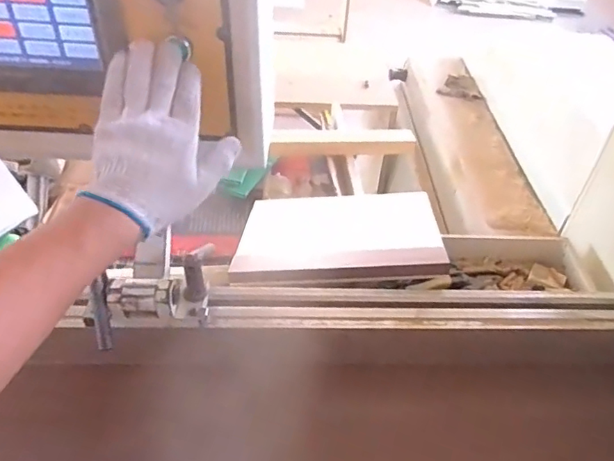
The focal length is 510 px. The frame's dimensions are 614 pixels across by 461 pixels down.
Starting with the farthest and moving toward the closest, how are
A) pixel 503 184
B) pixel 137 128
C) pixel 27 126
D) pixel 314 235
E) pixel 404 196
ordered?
pixel 503 184
pixel 404 196
pixel 314 235
pixel 27 126
pixel 137 128

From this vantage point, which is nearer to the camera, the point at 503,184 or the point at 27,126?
the point at 27,126

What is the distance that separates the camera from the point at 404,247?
808 mm

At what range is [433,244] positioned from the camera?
805mm

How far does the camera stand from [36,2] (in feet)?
1.69

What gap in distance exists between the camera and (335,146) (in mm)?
1244

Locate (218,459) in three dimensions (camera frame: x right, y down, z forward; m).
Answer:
(-0.106, 0.282, 0.629)

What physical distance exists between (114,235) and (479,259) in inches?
25.45

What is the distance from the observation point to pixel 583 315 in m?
0.71

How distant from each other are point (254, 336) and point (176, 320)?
10.1cm

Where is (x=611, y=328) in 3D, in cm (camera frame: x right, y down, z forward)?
(43.9, 14.1, 69.7)

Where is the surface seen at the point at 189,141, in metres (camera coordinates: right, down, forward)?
(-0.107, -0.083, 0.485)

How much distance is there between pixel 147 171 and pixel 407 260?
17.09 inches

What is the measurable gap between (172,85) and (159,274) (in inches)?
10.97

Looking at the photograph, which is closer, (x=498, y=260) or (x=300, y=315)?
(x=300, y=315)

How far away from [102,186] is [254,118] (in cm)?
18.5

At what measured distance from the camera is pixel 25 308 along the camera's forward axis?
39.0 centimetres

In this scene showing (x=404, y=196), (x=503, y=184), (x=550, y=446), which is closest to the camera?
(x=550, y=446)

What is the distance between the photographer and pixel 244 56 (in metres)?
0.53

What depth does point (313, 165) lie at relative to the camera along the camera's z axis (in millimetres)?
1200

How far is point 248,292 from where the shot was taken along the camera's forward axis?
74.9 centimetres

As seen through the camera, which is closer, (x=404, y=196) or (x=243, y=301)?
(x=243, y=301)

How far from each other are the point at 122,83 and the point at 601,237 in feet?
2.60
